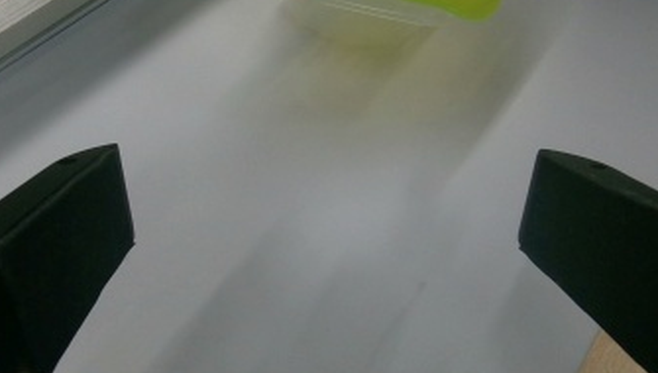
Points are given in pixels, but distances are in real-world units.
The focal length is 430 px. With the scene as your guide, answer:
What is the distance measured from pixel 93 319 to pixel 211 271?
38 millimetres

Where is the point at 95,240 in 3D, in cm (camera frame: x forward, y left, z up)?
(8.2, 4.7, -1.1)

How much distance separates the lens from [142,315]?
126 millimetres

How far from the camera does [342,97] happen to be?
17.1 centimetres

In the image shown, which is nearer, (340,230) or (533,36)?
(340,230)

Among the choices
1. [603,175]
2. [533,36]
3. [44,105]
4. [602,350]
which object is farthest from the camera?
[533,36]

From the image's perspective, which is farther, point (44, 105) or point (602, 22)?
point (602, 22)

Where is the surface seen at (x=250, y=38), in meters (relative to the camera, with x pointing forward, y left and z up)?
(0.188, 0.036, 0.067)

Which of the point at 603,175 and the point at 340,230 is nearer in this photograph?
the point at 603,175

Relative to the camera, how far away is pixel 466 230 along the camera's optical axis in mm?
143

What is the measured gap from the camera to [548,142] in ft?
0.53

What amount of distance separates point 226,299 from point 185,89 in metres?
0.09

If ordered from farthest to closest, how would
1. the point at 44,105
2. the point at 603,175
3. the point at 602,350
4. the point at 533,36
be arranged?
the point at 533,36 → the point at 44,105 → the point at 602,350 → the point at 603,175

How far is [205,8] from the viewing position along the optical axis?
7.78 inches

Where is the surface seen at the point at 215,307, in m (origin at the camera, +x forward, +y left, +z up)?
(0.128, 0.035, -0.037)

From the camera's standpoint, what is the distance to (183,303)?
0.13 m

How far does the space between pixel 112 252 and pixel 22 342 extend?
29 mm

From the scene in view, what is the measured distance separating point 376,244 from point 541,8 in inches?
5.54

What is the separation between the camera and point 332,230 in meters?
0.14

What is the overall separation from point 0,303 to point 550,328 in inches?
5.23

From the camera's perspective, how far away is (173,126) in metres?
0.16

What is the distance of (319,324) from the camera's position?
0.416 feet
